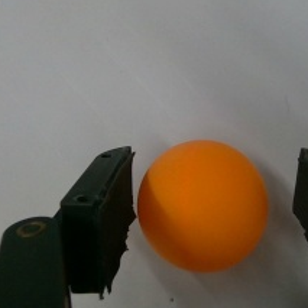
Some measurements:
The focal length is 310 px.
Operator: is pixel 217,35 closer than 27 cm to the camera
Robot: yes
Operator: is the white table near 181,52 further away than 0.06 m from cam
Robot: yes
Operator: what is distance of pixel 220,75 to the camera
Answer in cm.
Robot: 12.6
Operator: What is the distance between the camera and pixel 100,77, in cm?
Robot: 13.4
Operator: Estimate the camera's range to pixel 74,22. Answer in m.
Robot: 0.144
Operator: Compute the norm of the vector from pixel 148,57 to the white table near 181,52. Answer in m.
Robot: 0.014
